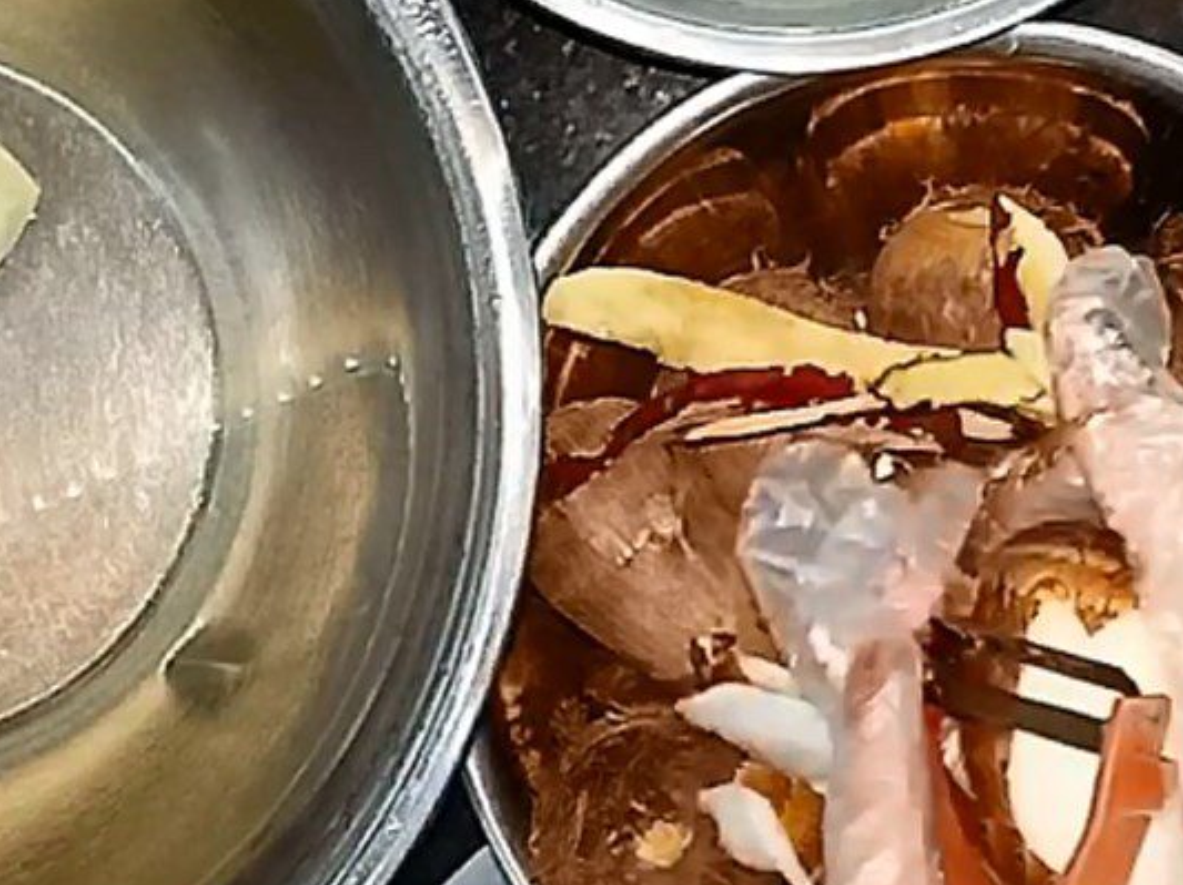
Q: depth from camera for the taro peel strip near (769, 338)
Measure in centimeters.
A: ~88.3 centimeters
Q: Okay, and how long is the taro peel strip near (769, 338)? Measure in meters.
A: ~0.117 meters
